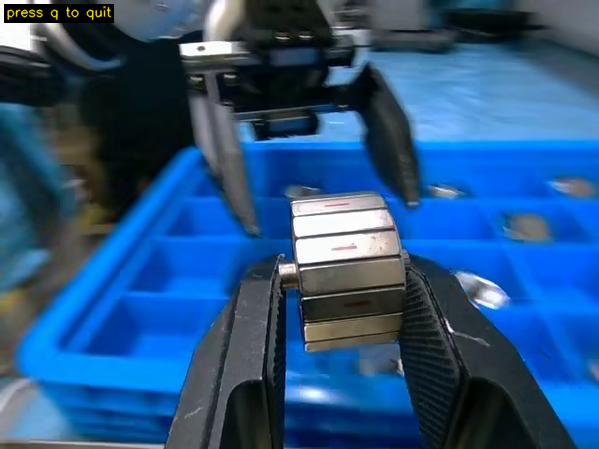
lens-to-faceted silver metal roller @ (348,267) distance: 0.083m.
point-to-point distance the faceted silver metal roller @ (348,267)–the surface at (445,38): 0.915m.
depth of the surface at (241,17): 0.157m.
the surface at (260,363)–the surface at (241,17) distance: 0.149m.
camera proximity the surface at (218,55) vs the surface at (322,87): The surface at (218,55).
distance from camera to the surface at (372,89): 0.172m.
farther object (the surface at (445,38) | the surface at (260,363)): The surface at (445,38).
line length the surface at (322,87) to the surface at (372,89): 0.024m.
